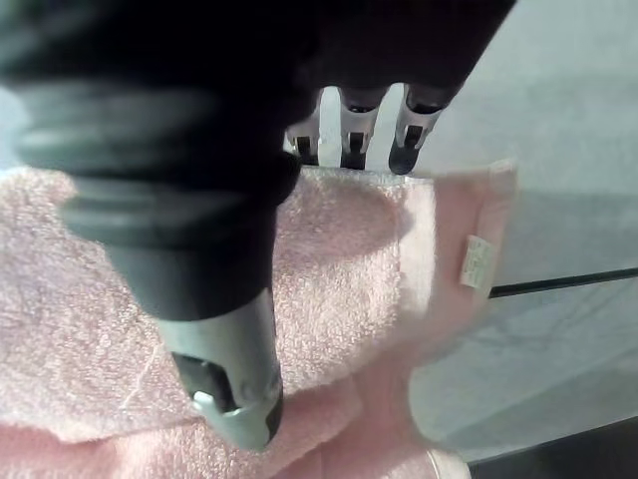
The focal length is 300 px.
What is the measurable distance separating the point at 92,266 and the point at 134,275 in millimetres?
64

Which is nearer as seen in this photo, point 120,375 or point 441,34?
point 441,34

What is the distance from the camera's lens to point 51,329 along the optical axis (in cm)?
9.6

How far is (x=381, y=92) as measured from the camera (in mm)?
89

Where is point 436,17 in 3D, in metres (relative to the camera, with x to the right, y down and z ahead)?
(0.020, -0.038, 0.049)

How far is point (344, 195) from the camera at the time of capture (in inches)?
4.41

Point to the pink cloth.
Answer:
[340,269]

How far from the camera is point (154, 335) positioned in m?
0.10

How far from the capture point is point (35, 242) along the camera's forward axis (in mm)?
94

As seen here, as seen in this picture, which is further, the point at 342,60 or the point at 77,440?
the point at 77,440

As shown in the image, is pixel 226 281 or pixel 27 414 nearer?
pixel 226 281

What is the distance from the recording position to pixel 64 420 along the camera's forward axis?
111 millimetres

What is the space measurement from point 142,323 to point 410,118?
0.12 metres

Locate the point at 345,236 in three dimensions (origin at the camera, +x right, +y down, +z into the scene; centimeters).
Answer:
(1.3, -0.6, 12.1)

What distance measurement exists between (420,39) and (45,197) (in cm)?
11.4

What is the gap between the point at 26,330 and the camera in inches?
3.72

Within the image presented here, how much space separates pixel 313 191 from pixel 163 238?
0.07 metres

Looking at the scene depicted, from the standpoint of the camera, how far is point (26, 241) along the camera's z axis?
9.5cm
